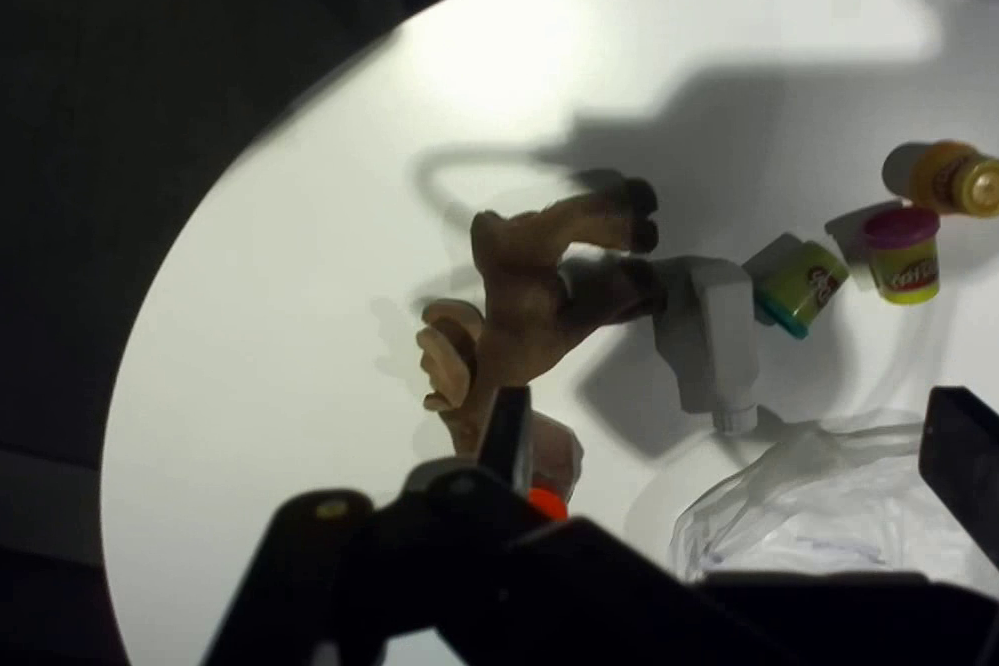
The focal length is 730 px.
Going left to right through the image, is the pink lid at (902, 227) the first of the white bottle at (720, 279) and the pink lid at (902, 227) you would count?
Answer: no
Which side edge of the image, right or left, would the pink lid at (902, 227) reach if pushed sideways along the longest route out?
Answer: left
